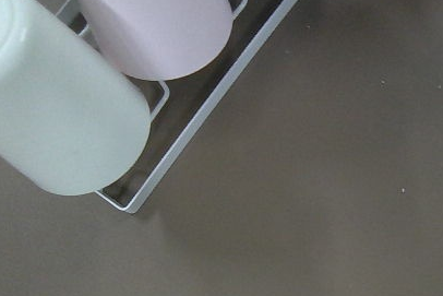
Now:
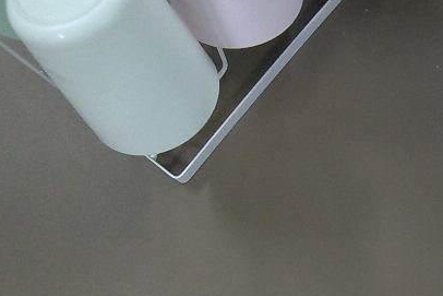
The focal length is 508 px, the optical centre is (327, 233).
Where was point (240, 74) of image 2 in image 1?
[185, 100]
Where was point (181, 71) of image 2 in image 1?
[102, 111]
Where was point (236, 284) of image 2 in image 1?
out of view
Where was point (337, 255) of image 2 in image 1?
[291, 278]
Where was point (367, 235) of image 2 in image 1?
[320, 257]
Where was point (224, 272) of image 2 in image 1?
out of view
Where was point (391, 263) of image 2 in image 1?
[345, 285]
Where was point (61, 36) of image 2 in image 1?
out of view
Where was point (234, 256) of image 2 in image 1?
[186, 285]
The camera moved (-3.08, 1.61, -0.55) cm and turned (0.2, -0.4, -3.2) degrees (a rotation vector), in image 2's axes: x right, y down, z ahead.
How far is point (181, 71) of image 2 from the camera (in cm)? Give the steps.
Same point in image 1: (102, 111)
Lens distortion: small
Corrected for the turn = (102, 111) rotated by (-0.2, 0.4, 3.2) degrees = (113, 101)
Shift in x = 113 − 181 = -68 px
Pixels from centre = 113 − 327 = -214 px
Depth = (focal length × move right − pixels from centre × move ahead) ÷ shift = (508 × (-3.08) − (-214) × (-0.55)) ÷ (-68) = (-1564.64 − 117.7) ÷ (-68) = -1682.34 ÷ (-68) = 24.7 cm
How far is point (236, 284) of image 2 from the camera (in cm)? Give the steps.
Same point in image 1: out of view, so can't triangulate
Estimated depth ≈ 35.0 cm
